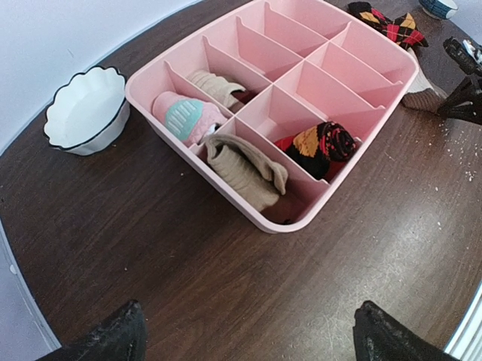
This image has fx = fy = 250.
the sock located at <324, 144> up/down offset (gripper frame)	up: 1.2 inches
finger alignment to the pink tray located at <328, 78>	right: 3.6 inches and up: 3.7 inches
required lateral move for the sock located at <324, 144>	right
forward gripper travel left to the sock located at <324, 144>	6.1 inches
